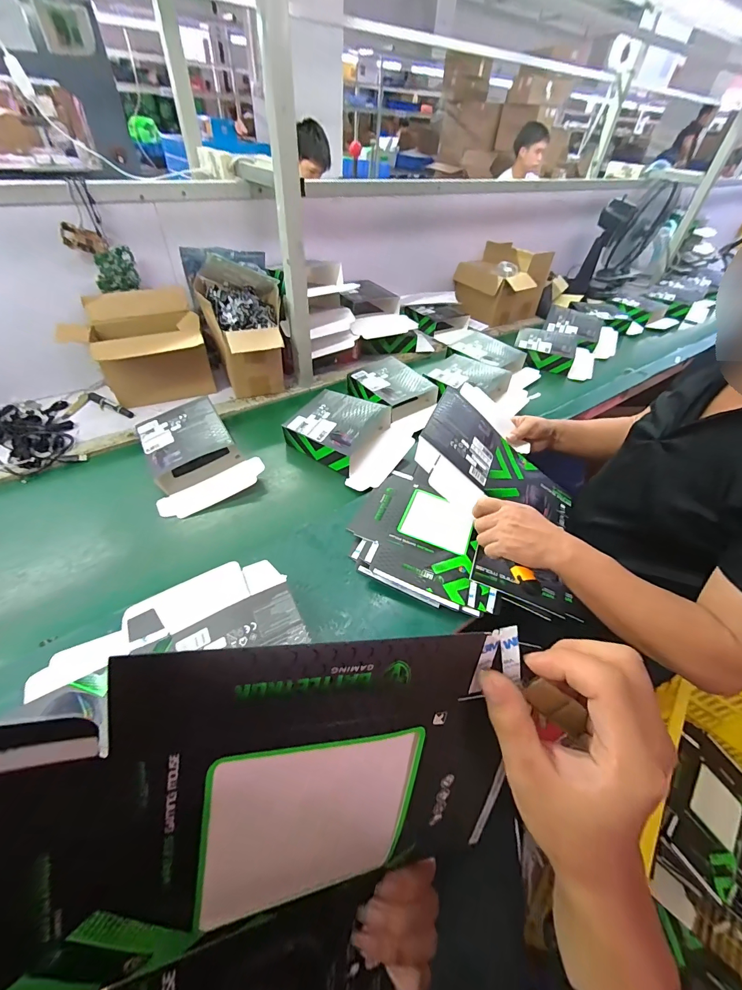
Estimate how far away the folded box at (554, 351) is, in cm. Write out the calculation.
Edges: (515, 343), (593, 361)
True size ~ 25.7 cm
Apparent size = sqrt((593 - 515)**2 + (361 - 343)**2) = 80 px
Focal length ~ 370 px
Distance from the camera = focal length * true size / apparent size = 370 * 25.7 / 80 = 118.9 cm
